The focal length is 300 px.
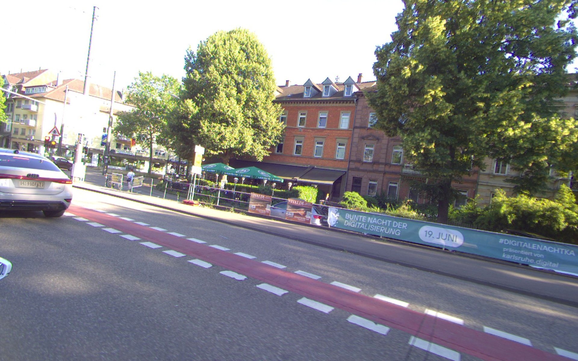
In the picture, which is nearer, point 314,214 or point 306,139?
point 314,214

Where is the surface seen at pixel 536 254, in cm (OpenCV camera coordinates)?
(698, 180, 841)

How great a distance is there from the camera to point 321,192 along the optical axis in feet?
107

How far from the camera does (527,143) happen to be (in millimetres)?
11002

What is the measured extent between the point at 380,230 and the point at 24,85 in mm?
82353

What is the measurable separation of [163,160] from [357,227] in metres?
67.5

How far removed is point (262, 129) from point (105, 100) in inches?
1834

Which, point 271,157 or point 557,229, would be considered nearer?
point 557,229

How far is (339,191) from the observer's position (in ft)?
115

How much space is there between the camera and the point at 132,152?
6496 centimetres

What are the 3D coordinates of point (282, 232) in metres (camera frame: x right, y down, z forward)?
(-0.24, 1.41, 9.79)

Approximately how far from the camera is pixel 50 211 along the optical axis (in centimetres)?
673

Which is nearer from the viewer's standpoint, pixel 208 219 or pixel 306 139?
pixel 208 219

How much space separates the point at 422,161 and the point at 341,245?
6.49m

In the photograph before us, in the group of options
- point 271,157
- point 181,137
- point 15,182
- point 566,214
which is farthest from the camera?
point 271,157

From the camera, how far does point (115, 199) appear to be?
45.2 ft

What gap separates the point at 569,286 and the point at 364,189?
25.7 m

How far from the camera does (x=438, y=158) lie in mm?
12689

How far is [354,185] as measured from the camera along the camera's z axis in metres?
33.3

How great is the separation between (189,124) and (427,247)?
26.2 meters

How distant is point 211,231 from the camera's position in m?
8.73

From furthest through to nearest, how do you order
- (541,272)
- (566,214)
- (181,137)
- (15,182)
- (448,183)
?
(181,137), (566,214), (448,183), (541,272), (15,182)

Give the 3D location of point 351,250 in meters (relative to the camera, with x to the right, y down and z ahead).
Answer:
(1.71, 1.67, 8.36)
